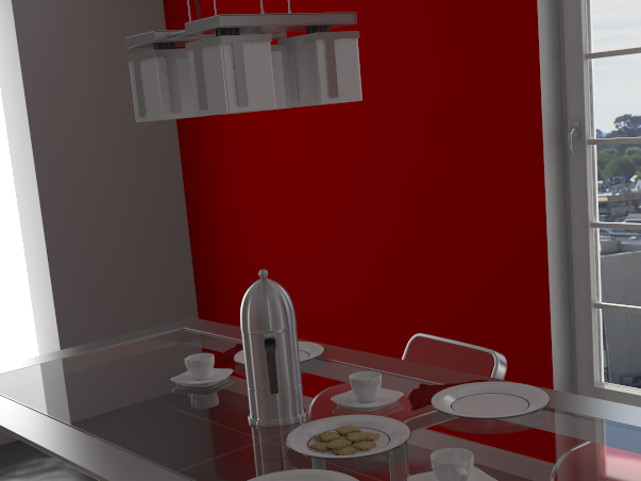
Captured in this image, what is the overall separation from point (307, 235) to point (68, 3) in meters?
1.78

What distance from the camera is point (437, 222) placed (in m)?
4.04

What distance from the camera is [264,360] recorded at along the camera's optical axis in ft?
5.64

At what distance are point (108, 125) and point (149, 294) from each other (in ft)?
3.21

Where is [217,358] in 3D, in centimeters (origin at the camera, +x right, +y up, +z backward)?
(-25, -28, -226)

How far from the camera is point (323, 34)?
1.65 metres

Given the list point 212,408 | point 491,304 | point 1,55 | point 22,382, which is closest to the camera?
point 212,408

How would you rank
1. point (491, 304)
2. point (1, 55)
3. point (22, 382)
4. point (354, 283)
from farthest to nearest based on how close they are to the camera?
point (1, 55)
point (354, 283)
point (491, 304)
point (22, 382)

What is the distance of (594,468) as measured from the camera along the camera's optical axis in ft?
4.67

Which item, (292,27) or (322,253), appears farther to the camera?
(322,253)

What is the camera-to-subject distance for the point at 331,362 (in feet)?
7.03

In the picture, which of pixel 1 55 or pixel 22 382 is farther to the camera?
pixel 1 55

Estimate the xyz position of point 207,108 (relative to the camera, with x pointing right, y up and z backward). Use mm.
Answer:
(-188, 220, -1576)

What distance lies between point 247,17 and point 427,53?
2483 millimetres

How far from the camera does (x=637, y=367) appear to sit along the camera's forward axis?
3.56 meters

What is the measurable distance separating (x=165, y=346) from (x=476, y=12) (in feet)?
6.57

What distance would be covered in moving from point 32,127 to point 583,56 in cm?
279

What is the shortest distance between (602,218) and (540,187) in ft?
0.83

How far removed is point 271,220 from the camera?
193 inches

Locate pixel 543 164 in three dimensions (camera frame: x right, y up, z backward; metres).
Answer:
(0.83, 0.28, -3.59)

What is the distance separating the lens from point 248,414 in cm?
181

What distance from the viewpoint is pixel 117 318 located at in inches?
206

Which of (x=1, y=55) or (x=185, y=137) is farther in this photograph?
(x=185, y=137)
